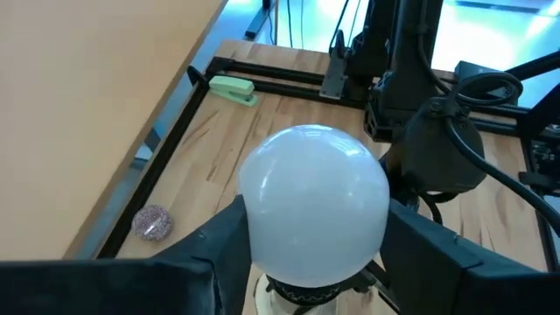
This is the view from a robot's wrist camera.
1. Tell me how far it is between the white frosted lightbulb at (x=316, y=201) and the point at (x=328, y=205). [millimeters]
4 millimeters
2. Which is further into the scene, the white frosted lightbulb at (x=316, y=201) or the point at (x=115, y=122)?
the point at (x=115, y=122)
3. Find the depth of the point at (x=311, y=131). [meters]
0.101 meters
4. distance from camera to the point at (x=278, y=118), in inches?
27.5 inches
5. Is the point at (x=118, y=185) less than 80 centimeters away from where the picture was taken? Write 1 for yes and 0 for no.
1
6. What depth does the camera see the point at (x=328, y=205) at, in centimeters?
8.8 centimeters
